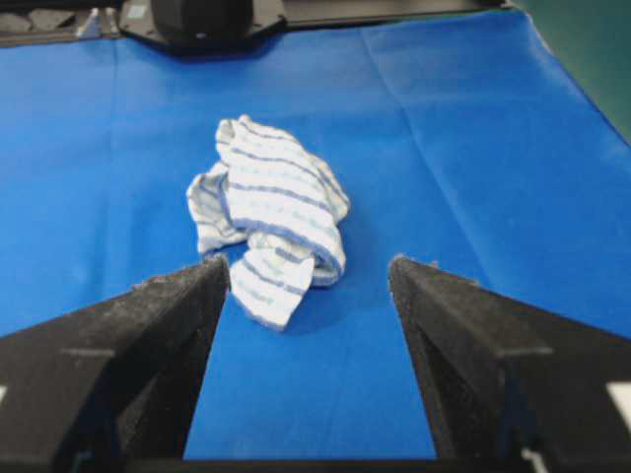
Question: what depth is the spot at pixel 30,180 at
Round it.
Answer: 22 inches.

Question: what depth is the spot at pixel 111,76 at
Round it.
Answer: 28 inches.

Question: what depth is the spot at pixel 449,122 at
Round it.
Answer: 25 inches.

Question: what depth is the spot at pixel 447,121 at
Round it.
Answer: 25 inches.

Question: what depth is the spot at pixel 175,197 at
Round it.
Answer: 21 inches.

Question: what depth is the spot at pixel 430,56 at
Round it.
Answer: 30 inches.

